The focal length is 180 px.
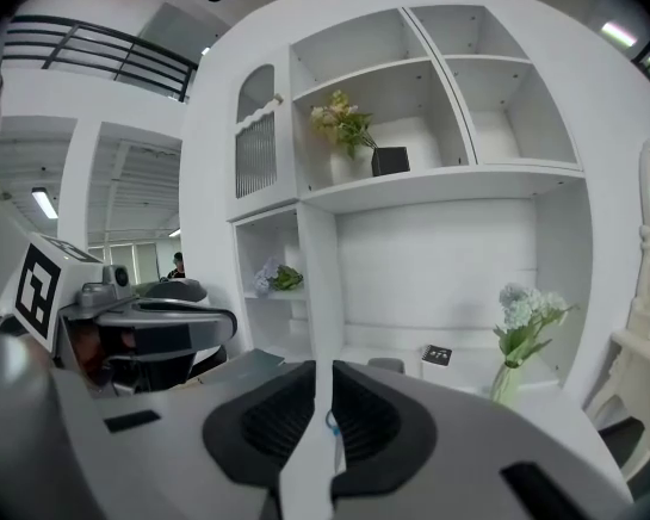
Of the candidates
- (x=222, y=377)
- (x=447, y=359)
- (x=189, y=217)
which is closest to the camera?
(x=222, y=377)

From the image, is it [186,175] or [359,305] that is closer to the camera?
[359,305]

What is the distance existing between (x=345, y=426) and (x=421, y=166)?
0.670 m

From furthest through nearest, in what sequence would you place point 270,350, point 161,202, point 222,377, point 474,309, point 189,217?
point 161,202 → point 189,217 → point 270,350 → point 474,309 → point 222,377

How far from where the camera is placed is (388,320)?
61.6cm

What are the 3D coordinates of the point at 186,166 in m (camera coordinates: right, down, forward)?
(-1.179, -0.825, 1.243)

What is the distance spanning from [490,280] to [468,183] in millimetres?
339

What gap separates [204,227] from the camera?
1118 millimetres

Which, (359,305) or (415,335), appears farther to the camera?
(359,305)

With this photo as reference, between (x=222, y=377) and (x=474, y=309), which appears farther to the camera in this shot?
(x=474, y=309)

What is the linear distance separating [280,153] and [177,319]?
0.480m

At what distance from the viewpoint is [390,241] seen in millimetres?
598

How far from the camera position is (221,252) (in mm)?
1034

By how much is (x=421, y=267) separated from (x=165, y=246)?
7725mm

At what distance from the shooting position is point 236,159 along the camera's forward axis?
0.540m

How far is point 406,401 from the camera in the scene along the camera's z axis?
0.056m

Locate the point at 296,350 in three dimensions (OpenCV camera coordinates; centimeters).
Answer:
(-10.9, 34.1, 62.9)

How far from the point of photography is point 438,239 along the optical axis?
1.734ft

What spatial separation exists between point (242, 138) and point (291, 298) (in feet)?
1.822

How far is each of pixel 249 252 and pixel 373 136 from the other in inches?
24.07

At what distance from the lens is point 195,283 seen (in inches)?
33.03

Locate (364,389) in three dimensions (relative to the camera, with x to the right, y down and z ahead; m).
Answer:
(0.018, 0.059, 0.069)

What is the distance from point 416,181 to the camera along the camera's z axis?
35.4 centimetres
